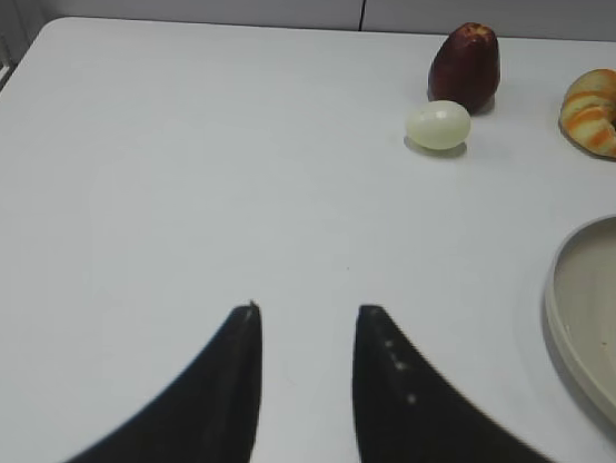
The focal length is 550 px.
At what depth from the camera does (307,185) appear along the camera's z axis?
1.533ft

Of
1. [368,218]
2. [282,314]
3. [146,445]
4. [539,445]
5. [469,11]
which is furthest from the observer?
[469,11]

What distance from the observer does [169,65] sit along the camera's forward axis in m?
0.58

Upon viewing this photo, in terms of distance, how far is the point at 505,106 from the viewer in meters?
0.56

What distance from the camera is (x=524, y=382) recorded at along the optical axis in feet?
1.18

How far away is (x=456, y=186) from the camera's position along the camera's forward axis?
18.77 inches

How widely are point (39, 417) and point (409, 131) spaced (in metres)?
0.36

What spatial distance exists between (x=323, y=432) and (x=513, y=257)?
202 mm

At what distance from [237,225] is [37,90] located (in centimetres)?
27.5

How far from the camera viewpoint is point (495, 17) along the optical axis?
0.66 meters

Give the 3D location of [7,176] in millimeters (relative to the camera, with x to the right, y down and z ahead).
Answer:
(-253, -46, 457)

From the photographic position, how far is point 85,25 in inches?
24.77

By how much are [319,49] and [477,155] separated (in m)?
0.23

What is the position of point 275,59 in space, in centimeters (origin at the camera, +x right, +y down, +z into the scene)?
(-3.7, -19.2, 60.2)

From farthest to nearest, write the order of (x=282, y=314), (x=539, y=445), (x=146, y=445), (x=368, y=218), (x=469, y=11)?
(x=469, y=11)
(x=368, y=218)
(x=282, y=314)
(x=539, y=445)
(x=146, y=445)

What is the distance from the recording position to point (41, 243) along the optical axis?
16.26 inches

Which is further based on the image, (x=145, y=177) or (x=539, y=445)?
(x=145, y=177)

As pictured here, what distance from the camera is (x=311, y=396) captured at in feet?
1.14

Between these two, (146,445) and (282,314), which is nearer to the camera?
(146,445)

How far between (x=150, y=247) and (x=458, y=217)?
0.25 metres

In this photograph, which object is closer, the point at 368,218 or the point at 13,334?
the point at 13,334

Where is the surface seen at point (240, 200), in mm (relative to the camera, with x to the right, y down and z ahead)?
(-56, -25, 452)

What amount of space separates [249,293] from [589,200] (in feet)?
0.99
